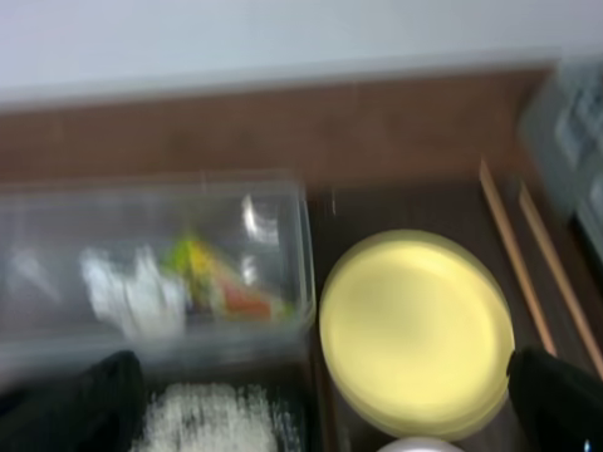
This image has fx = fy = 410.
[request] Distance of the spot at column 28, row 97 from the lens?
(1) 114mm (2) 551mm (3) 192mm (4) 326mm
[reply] (2) 551mm
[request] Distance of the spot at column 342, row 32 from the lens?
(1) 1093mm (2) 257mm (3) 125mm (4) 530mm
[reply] (4) 530mm
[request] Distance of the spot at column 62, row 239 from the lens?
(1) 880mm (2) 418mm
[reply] (2) 418mm
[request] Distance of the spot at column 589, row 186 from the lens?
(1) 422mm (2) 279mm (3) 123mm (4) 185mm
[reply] (1) 422mm
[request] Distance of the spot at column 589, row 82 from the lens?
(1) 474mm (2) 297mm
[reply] (1) 474mm
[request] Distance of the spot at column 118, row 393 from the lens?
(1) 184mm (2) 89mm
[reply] (2) 89mm
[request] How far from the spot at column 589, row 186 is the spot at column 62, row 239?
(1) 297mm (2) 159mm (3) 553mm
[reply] (3) 553mm
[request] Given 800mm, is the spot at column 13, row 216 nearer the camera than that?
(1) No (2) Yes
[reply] (2) Yes
